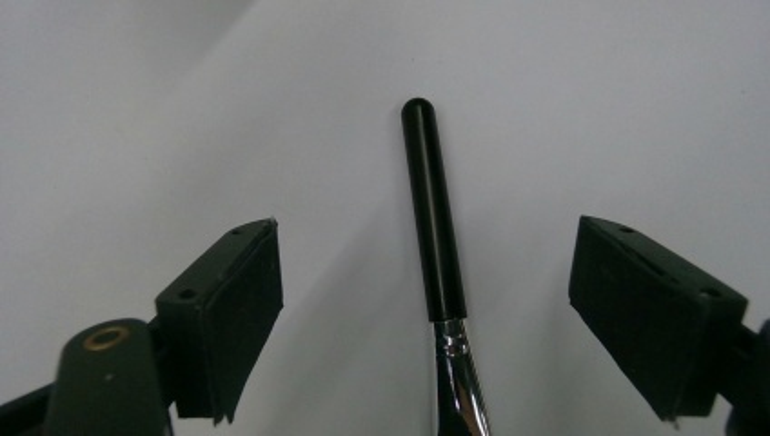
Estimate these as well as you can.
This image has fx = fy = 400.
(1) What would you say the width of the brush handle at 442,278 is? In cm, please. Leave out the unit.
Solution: 1.1
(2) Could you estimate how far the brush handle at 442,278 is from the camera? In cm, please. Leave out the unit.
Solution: 12.1
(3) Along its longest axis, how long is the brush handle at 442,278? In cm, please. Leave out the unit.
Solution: 7.4
